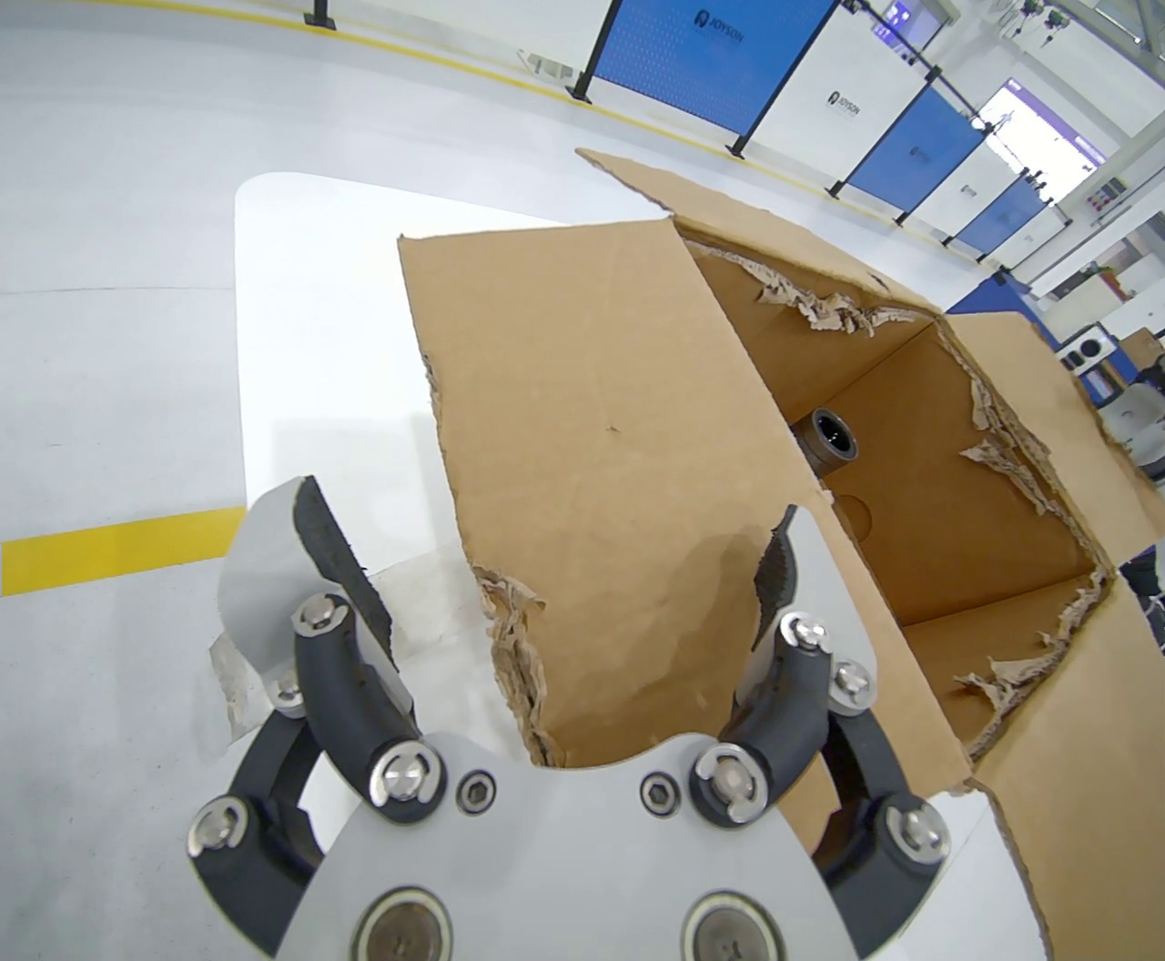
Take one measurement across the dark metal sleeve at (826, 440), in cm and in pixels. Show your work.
Physical size: about 4.8 cm
Opposite edges: (811, 413), (841, 466)
Size in pixels = sqrt((841 - 811)^2 + (466 - 413)^2) = 61 px
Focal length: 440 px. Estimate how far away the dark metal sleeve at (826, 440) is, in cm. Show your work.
Depth = focal length * physical size / size in pixels = 440 * 4.8 / 61 = 34.6 cm
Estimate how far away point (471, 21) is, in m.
2.099
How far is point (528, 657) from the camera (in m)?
0.109
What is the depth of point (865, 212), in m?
4.031
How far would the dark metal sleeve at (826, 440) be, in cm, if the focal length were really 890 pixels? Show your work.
Depth = focal length * physical size / size in pixels = 890 * 4.8 / 61 = 70.0 cm
